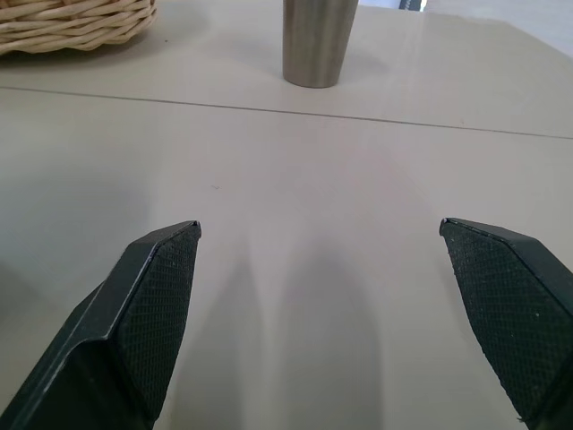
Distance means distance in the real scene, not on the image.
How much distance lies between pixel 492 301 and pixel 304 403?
0.061m

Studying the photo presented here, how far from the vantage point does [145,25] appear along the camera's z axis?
301 millimetres

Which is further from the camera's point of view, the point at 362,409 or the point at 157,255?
the point at 362,409

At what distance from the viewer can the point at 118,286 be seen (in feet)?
0.212

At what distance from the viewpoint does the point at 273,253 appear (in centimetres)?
14.6

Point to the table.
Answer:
(295,179)

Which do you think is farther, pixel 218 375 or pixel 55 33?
pixel 55 33

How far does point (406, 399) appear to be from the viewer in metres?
0.107

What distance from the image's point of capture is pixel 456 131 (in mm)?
246

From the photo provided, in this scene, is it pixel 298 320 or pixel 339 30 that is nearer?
pixel 298 320

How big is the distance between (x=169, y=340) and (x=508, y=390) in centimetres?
7.0

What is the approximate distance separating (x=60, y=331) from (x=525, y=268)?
0.085 meters

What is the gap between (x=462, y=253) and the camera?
0.093 meters

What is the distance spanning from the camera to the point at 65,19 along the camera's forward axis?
0.244 meters

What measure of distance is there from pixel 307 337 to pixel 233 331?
0.084ft

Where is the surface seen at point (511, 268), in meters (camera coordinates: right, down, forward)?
(0.047, 0.011, 0.072)

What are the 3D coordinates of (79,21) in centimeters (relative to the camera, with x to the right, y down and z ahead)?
(-14.3, -13.6, 24.6)

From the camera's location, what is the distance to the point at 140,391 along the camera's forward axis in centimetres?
6.2
